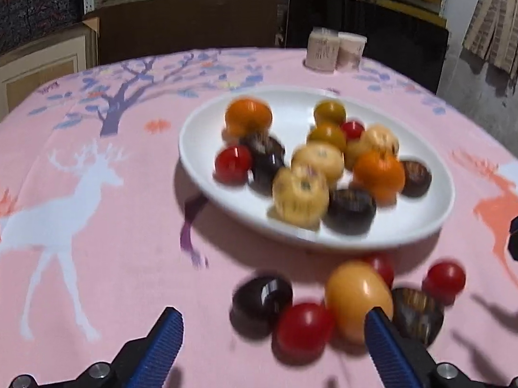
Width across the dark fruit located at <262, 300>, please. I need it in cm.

Roughly 2.8 centimetres.

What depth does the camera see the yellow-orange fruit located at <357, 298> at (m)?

Estimated at 0.145 metres.

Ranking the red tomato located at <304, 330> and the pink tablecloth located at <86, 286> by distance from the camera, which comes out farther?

The pink tablecloth, I'd say.

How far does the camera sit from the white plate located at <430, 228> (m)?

It's 0.186 metres away.

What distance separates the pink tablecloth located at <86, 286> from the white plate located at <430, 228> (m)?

Somewhere around 0.238 metres.

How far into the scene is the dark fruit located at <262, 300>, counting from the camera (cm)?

Roughly 15.1 centimetres from the viewpoint.

